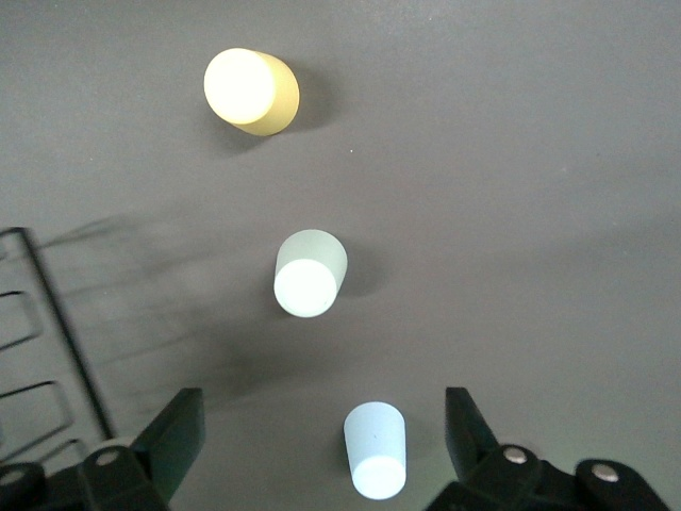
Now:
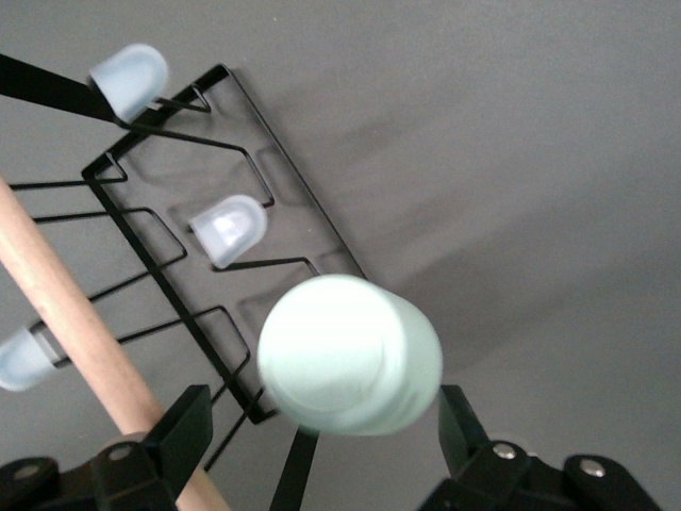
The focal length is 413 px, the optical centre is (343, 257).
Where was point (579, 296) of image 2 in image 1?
[268, 360]
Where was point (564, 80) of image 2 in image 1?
[271, 237]
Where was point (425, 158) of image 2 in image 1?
[181, 264]
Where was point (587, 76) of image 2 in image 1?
[285, 238]
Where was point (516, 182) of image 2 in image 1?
[236, 290]
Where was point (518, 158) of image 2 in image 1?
[239, 276]
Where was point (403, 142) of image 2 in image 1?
[168, 252]
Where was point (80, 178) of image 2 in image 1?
out of view
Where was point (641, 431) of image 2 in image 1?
[297, 439]
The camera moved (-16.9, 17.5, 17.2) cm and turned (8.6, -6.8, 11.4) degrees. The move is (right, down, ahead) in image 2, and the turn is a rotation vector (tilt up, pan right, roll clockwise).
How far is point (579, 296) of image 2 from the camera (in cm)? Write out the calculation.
Same point in image 1: (268, 360)
Lens distortion: small
With the camera's turn undone = (268, 360) rotated by (-8.6, 6.8, -11.4) degrees = (344, 436)
Parallax in x = 344 - 579 = -235 px
Pixels from centre = 344 - 343 = 1 px
Depth = (focal length × move right - pixels from centre × move ahead) / parallax = (413 × (-16.9) - 1 × 17.2) / (-235) = (-6979.7 - 17.2) / (-235) = -6996.9 / (-235) = 29.8 cm
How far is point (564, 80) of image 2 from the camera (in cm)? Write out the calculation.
Same point in image 1: (271, 237)
Lens distortion: small
With the camera's turn undone = (271, 237) rotated by (-8.6, 6.8, -11.4) degrees = (324, 308)
Parallax in x = 324 - 564 = -240 px
Pixels from centre = 324 - 343 = -19 px
Depth = (focal length × move right - pixels from centre × move ahead) / parallax = (413 × (-16.9) - (-19) × 17.2) / (-240) = (-6979.7 - (-326.8)) / (-240) = -6652.9 / (-240) = 27.7 cm
